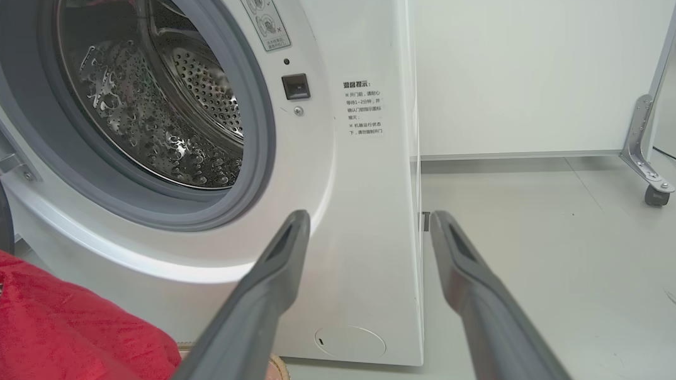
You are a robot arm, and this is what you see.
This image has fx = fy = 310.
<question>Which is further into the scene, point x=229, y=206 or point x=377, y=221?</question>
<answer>point x=229, y=206</answer>
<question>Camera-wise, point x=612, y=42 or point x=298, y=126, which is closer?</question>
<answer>point x=298, y=126</answer>
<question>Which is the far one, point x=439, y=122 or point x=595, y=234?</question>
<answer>point x=439, y=122</answer>
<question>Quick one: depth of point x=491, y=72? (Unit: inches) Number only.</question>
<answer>27.7</answer>
